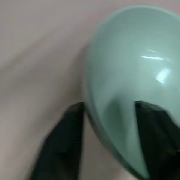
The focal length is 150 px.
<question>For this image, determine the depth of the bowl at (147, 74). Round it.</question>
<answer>Roughly 14 centimetres</answer>
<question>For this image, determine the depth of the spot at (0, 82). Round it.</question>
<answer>Roughly 13 centimetres</answer>
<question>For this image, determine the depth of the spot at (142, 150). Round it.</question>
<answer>Roughly 8 centimetres</answer>
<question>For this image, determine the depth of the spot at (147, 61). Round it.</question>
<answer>Roughly 14 centimetres</answer>
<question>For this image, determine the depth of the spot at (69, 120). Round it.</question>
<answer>Roughly 7 centimetres</answer>
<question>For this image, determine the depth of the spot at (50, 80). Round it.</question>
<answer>Roughly 14 centimetres</answer>
